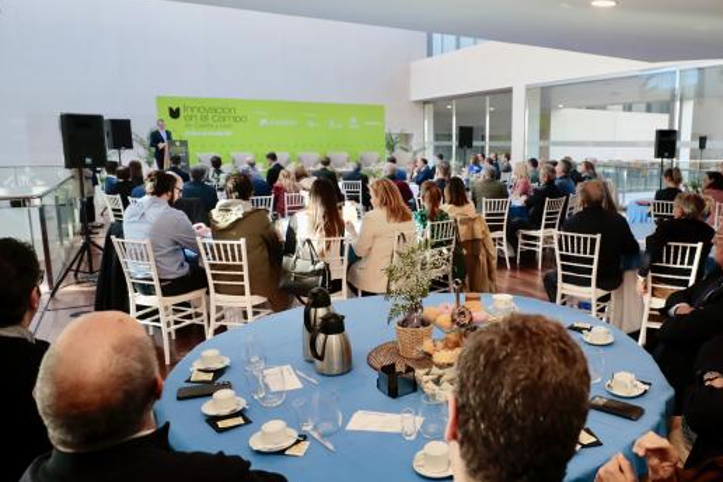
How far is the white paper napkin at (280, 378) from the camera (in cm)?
213.1
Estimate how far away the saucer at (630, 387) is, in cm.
201.8
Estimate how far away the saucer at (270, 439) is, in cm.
166.0
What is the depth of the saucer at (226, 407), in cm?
186.6
